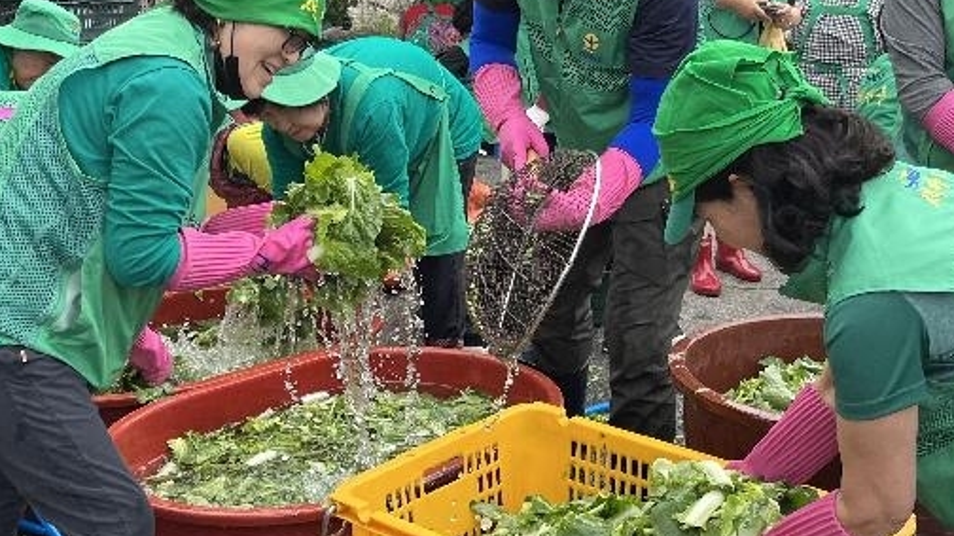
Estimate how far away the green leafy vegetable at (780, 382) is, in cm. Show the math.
Opposite edges: (725, 395), (823, 364)
True size ≈ 24.9 cm
Apparent size = √((823 - 725)² + (395 - 364)²) = 103 px
Focal length ≈ 1340 px
Distance = focal length · true size / apparent size = 1340 · 24.9 / 103 = 323.9 cm
